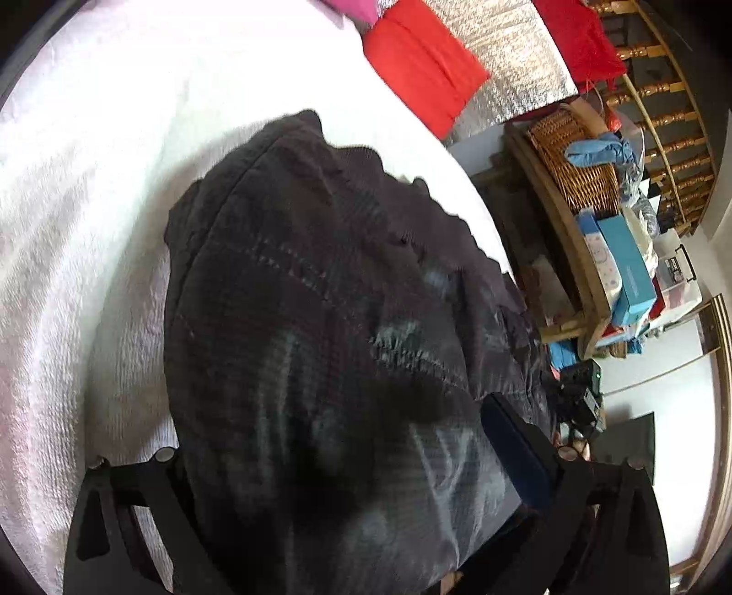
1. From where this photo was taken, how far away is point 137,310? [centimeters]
about 8.4 centimetres
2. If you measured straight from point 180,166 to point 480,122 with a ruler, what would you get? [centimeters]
about 111.8 centimetres
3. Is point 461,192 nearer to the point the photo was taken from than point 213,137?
no
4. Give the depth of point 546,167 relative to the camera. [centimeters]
about 65.7 centimetres
